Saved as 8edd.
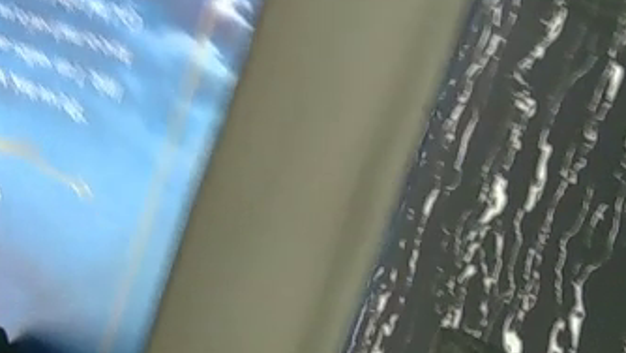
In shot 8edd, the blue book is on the left.
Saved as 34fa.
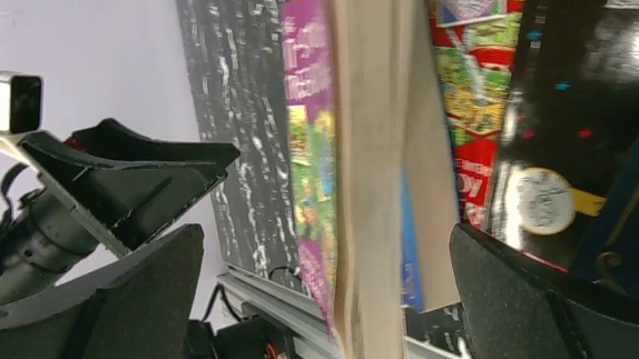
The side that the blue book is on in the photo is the right.
